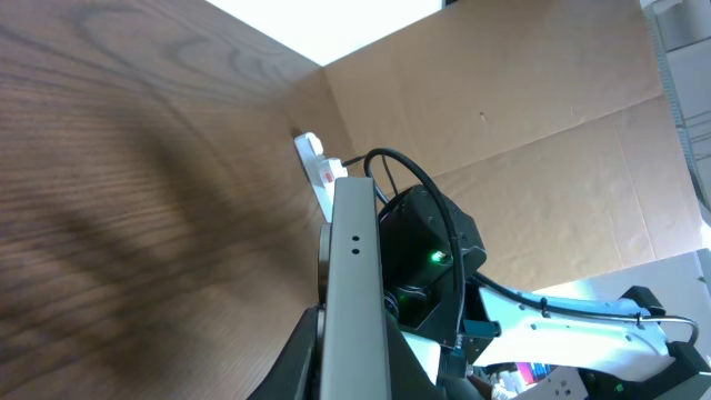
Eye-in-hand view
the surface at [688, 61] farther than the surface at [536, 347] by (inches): 91.7
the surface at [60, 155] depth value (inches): 9.3
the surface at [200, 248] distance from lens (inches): 13.0
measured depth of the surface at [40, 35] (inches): 9.9
